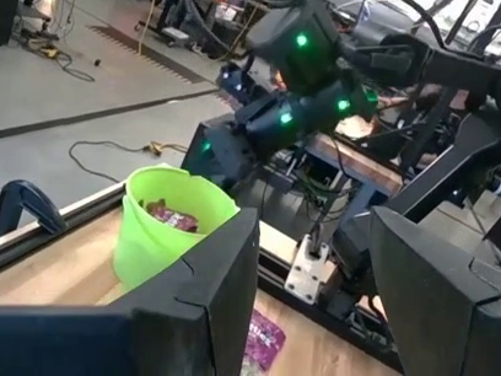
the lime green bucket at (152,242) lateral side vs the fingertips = left
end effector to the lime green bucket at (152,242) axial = 277 millimetres
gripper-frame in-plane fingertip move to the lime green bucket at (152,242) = left: 152 millimetres and down: 178 millimetres
